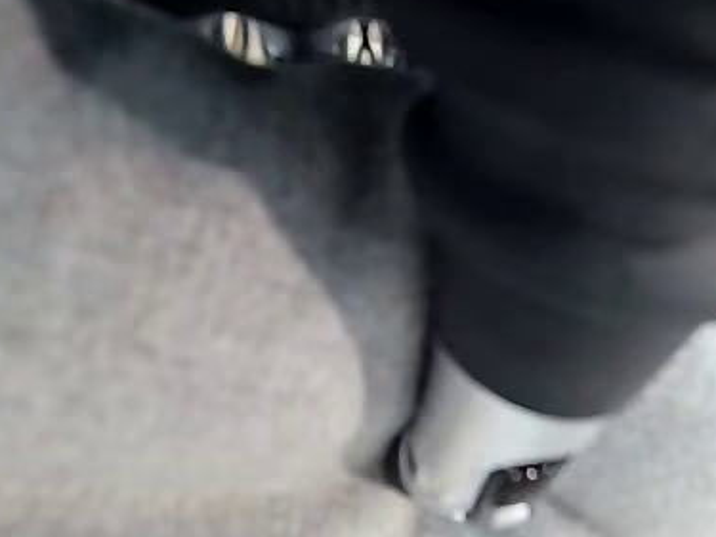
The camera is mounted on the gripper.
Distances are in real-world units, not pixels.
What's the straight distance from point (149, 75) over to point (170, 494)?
5.7 centimetres.

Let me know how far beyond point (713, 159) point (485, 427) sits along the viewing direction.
3.2 centimetres.

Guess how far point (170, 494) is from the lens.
8.4 centimetres.

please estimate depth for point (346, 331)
8.5 centimetres.

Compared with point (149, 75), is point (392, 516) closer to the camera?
No.

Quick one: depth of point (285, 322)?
8.1 centimetres.

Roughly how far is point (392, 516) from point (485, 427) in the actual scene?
3.0 centimetres.

